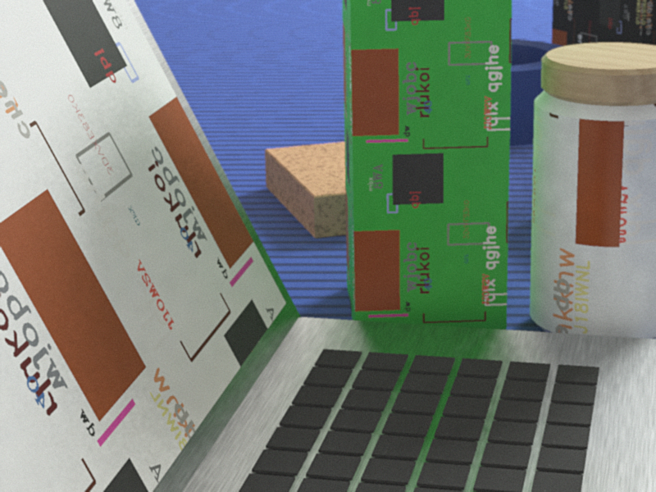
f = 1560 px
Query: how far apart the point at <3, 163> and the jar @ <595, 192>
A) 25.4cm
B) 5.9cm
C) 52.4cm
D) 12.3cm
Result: A)
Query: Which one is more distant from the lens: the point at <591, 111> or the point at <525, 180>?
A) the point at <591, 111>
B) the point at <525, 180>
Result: B)
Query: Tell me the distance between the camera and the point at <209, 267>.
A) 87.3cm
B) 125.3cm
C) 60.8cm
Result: C)
